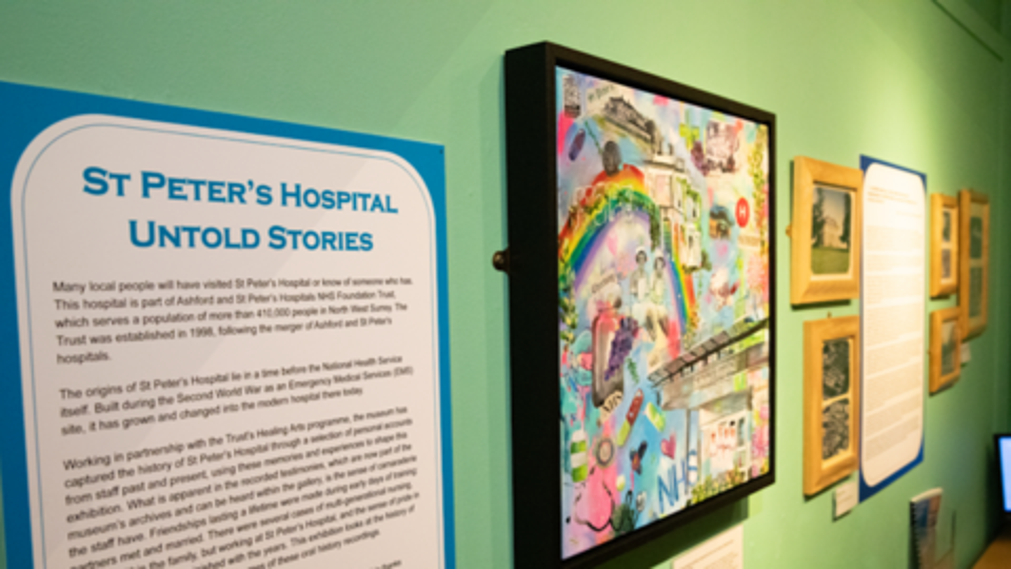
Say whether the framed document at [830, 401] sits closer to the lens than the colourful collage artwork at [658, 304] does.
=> no
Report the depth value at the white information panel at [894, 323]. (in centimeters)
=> 219.9
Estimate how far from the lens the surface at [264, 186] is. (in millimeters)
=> 1000
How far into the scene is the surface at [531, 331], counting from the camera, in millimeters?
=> 1195
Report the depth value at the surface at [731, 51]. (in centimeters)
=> 162.5
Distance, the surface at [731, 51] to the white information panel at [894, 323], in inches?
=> 38.5
